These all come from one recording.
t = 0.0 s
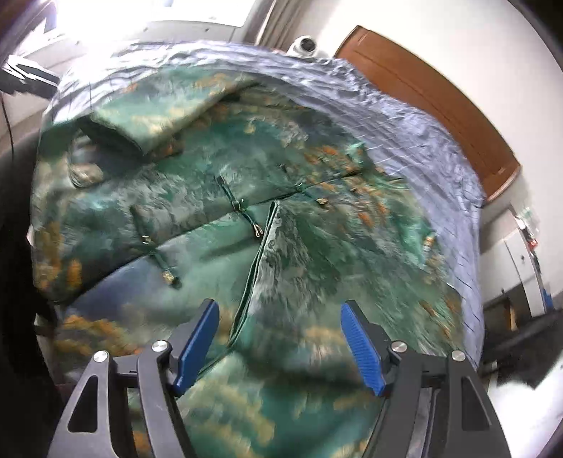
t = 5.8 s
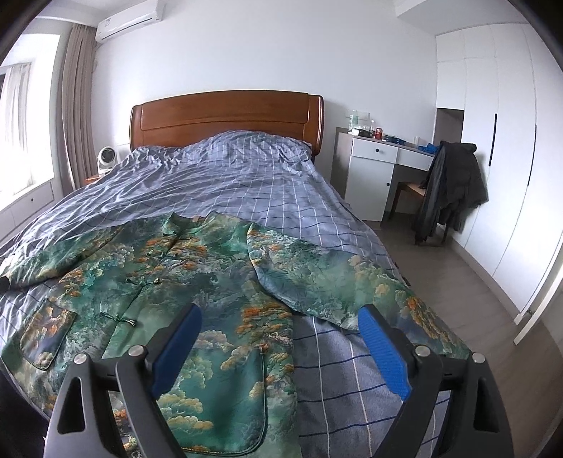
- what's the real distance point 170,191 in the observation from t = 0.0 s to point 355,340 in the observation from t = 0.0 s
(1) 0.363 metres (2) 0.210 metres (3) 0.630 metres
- 2
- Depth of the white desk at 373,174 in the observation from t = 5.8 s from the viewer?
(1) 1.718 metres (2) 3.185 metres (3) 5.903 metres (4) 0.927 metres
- 1
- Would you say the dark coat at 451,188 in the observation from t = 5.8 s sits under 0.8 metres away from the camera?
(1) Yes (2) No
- 2
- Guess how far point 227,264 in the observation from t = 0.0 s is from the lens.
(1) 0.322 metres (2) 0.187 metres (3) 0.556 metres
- 2
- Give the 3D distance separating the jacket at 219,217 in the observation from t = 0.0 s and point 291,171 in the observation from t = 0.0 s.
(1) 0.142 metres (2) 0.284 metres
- 1
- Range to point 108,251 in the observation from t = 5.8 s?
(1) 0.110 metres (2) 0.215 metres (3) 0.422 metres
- 3
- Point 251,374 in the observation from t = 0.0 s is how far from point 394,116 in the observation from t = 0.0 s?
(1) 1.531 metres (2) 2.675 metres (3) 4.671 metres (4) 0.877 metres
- 1
